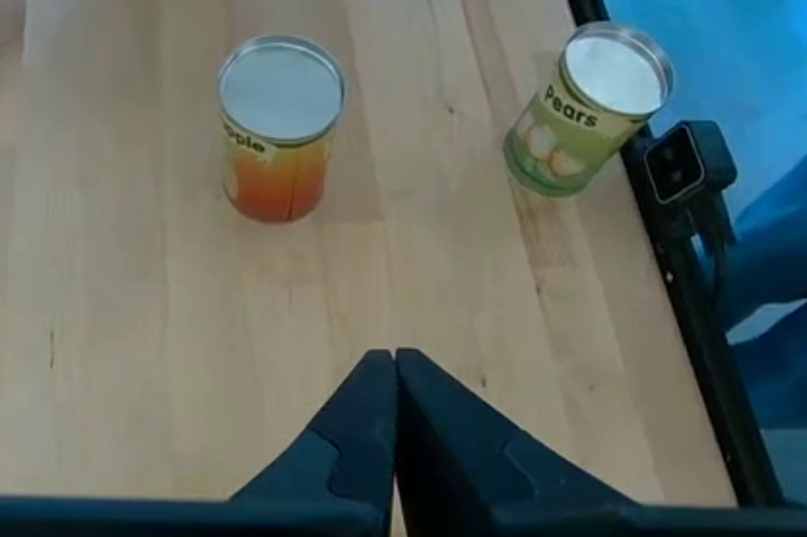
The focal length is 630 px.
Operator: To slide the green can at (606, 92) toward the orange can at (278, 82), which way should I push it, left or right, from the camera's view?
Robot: Left.
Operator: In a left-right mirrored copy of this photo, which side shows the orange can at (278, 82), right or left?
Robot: Right.
